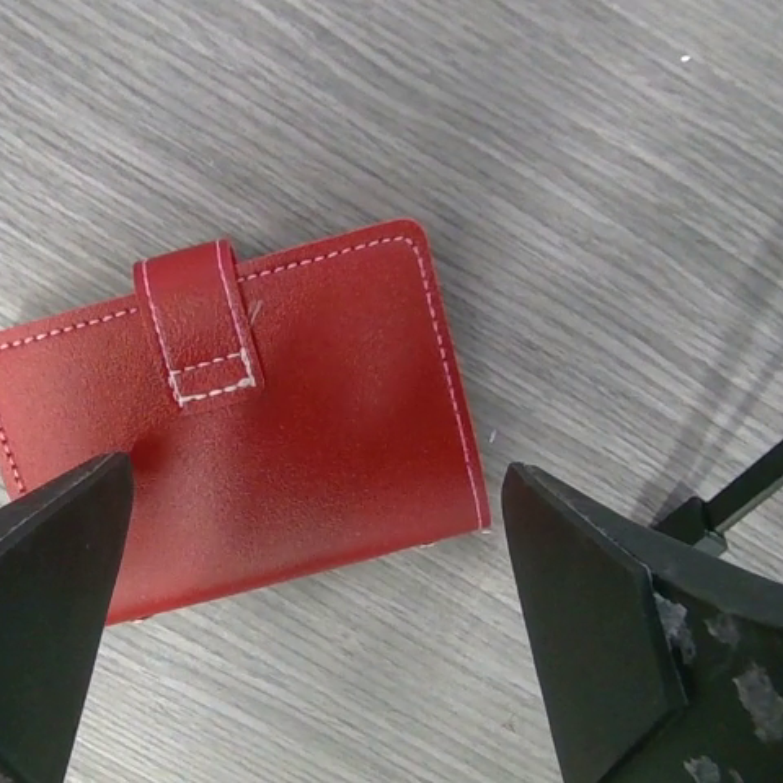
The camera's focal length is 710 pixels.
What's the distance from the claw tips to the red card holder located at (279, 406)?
17 mm in a straight line.
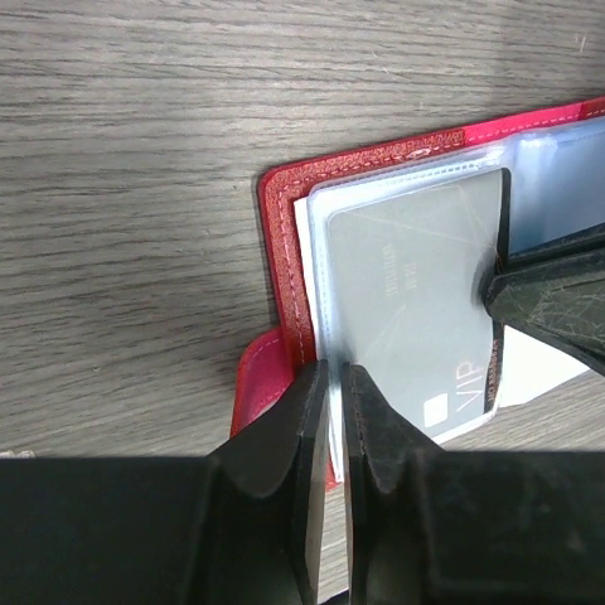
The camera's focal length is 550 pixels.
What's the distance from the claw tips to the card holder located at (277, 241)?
40 mm in a straight line.
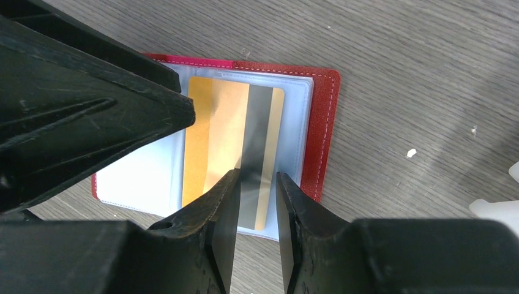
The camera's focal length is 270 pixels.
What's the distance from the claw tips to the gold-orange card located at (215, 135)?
34 mm in a straight line.
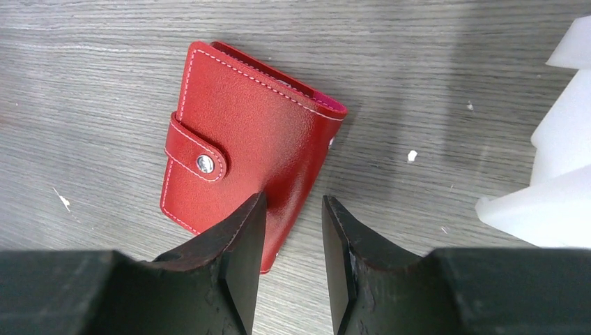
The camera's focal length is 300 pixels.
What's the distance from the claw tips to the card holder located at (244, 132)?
41 mm in a straight line.
